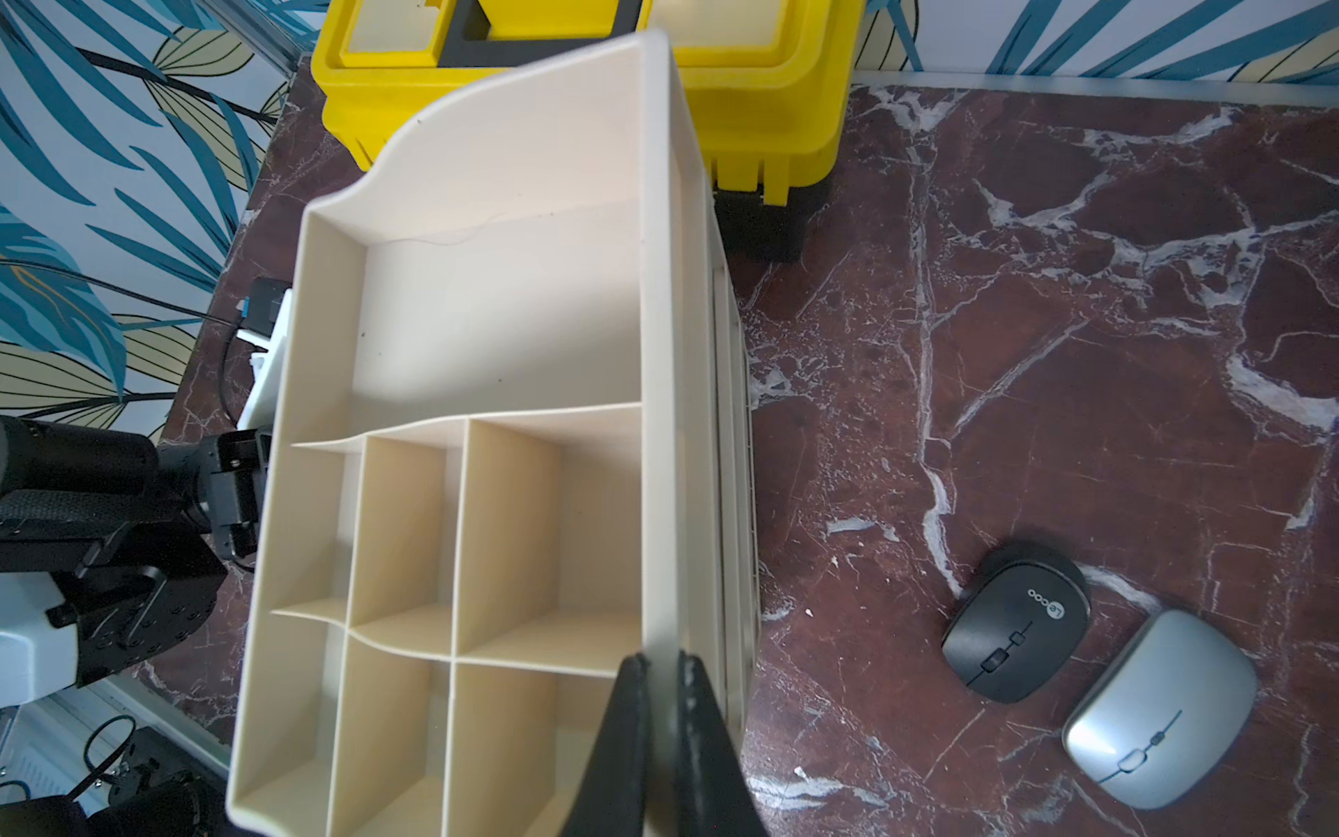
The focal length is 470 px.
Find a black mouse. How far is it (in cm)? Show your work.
Location: (1020, 623)
Endpoints: (983, 694), (1057, 551)
Apparent size = √((1057 − 983)² + (694 − 551)²) = 161 px
Real size ≈ 9.8 cm
Depth = focal length × real size / apparent size = 470 × 9.8 / 161 = 28.6 cm
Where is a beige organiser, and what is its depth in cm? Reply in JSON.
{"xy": [429, 475], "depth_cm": 16.8}
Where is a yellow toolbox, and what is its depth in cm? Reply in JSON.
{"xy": [760, 54], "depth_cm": 23.3}
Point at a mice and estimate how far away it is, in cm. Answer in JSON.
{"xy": [1155, 725], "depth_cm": 27.5}
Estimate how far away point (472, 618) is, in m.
0.13
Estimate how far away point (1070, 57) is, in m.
0.37
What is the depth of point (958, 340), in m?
0.35
